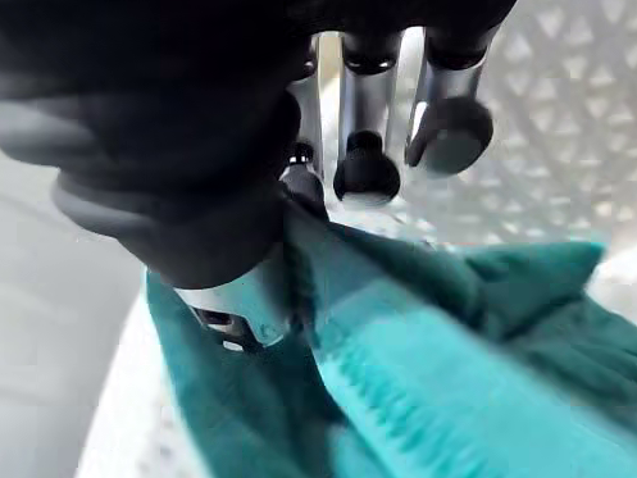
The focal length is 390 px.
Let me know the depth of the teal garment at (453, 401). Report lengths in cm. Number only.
5.9
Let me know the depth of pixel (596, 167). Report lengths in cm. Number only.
11.6
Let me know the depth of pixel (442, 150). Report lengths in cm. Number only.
9.3
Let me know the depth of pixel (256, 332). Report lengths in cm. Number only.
7.8
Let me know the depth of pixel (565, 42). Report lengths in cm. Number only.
9.4
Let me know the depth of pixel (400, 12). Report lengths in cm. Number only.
6.7
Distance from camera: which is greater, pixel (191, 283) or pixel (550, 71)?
pixel (550, 71)
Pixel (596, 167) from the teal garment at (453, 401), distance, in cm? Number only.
9.7
